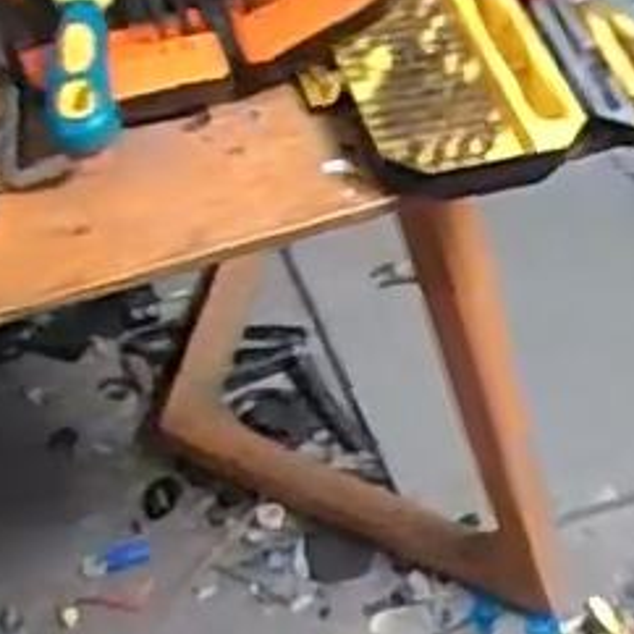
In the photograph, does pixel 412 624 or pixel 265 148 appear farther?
pixel 412 624

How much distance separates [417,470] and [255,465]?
29.3 cm

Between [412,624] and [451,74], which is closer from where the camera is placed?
[451,74]

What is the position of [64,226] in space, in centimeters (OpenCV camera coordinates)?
(-11.8, -4.3, 69.7)

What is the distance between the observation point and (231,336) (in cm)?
163.2

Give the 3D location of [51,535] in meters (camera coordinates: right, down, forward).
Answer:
(-0.257, 0.212, 1.458)

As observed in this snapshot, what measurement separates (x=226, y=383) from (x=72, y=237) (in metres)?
0.904

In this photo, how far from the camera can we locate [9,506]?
148.3 cm

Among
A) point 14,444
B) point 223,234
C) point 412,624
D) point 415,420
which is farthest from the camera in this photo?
point 415,420

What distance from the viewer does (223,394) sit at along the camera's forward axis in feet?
5.160

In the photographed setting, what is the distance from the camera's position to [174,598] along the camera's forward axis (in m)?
1.422

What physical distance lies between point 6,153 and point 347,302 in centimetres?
98.3

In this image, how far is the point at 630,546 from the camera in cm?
146.5

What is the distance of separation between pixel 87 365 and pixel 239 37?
906 millimetres

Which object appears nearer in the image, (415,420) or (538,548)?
(538,548)

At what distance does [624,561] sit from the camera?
1453 mm

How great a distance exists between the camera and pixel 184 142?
0.736 m

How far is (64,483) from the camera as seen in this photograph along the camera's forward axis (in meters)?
1.505

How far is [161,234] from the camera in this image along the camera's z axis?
695 mm

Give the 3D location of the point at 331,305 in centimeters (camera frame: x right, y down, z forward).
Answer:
(1.7, -1.4, 168.9)

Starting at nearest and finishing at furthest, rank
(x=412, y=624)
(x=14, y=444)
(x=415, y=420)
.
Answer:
(x=412, y=624), (x=14, y=444), (x=415, y=420)

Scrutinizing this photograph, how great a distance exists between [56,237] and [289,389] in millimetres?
897

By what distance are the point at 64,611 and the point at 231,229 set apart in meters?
0.789
